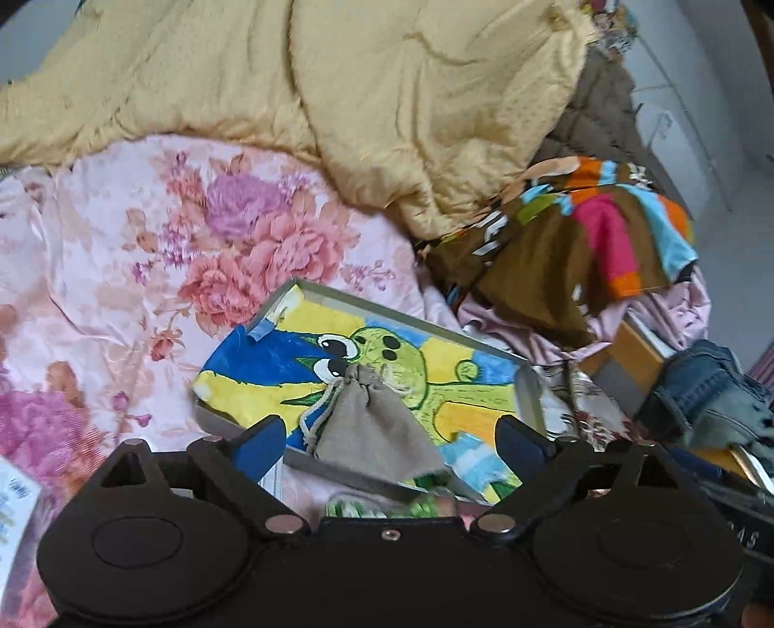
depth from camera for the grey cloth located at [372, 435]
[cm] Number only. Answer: 30.8
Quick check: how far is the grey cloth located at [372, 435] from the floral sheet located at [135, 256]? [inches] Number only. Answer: 14.9
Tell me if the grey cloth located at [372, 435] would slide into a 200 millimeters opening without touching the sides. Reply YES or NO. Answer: YES
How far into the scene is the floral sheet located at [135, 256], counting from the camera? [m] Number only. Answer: 0.381
